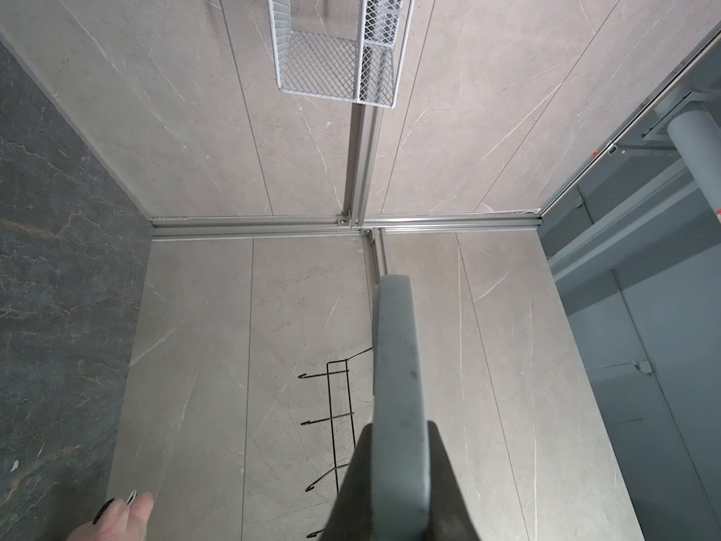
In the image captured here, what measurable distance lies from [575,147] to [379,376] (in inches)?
30.71

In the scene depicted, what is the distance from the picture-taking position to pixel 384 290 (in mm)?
101

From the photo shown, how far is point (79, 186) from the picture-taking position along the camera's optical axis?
510 mm

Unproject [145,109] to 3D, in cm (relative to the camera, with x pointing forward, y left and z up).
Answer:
(51.7, 30.8, 22.0)

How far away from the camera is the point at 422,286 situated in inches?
31.04

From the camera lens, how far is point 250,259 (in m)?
0.778

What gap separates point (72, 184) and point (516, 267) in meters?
0.875

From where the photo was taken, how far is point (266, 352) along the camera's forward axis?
0.706m

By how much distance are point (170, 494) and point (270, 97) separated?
62.3 centimetres

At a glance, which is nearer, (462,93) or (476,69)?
(476,69)

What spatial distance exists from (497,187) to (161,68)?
66.0 cm

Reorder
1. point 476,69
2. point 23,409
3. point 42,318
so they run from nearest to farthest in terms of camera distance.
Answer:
point 23,409 → point 42,318 → point 476,69

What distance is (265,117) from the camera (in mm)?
542

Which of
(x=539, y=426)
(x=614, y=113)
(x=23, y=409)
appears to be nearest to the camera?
(x=23, y=409)

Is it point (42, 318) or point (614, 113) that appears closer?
point (42, 318)

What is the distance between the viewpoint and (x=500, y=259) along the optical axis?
838 mm

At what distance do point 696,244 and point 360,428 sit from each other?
2816 millimetres

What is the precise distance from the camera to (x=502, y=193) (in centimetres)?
78.1

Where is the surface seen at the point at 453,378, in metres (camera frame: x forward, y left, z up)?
(0.710, -0.206, -0.219)

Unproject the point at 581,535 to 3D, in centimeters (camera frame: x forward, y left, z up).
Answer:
(61.1, -43.4, -48.3)

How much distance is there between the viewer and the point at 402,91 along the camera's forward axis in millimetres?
506

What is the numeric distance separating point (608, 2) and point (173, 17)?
554mm
